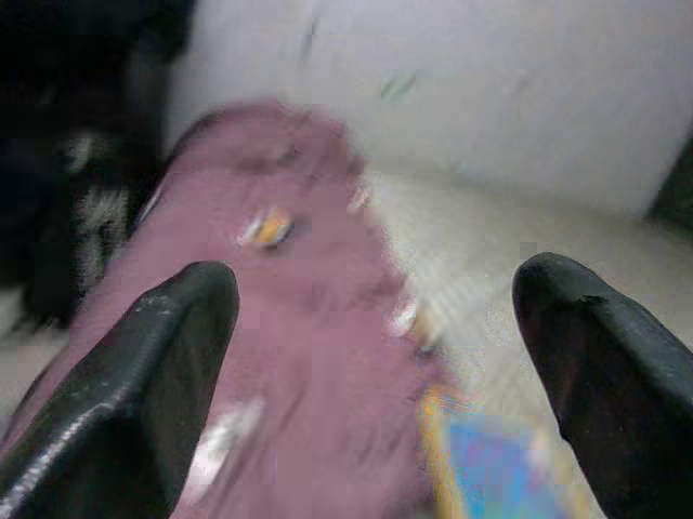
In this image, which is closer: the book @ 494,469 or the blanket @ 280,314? the book
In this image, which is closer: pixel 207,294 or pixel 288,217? pixel 207,294
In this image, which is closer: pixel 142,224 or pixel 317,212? pixel 142,224
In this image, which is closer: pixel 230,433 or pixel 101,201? pixel 230,433
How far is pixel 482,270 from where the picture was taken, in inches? approximately 36.5 inches
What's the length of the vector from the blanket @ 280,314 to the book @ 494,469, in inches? approximately 12.3 inches
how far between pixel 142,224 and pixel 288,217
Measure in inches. approximately 10.5 inches
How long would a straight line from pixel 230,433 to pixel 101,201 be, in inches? approximately 34.1 inches
